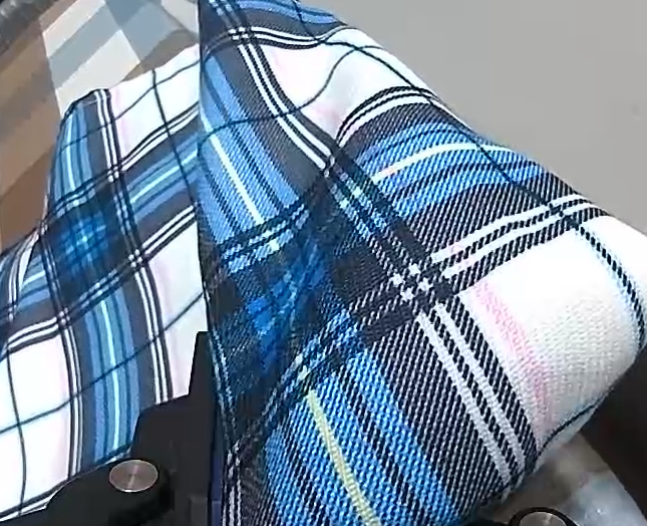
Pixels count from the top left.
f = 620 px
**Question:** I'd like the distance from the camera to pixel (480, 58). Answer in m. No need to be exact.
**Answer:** 0.16 meters

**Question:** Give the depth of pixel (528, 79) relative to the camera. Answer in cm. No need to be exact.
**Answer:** 15 centimeters

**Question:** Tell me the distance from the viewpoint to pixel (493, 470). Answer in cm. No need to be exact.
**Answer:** 7 centimeters

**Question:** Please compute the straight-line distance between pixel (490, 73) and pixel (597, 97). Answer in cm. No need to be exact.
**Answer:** 3 centimeters

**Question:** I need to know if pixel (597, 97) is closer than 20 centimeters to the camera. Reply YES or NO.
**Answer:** YES

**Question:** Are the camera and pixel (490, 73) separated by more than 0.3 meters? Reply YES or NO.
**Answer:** NO

